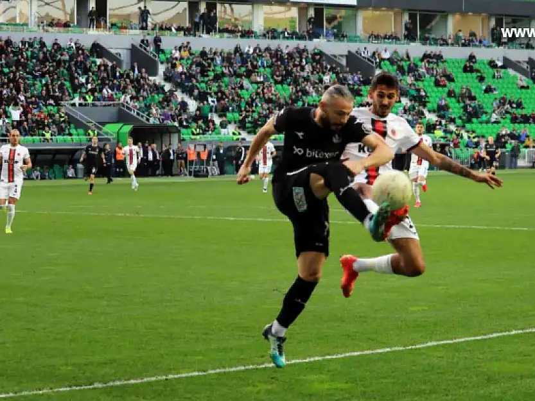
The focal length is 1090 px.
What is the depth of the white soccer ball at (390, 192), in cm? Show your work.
Edge pixels: (372, 189), (412, 189)
Actual size: about 28.7 cm
Apparent size = 412 - 372 = 40 px
Distance = focal length * actual size / apparent size = 1090 * 28.7 / 40 = 782.1 cm
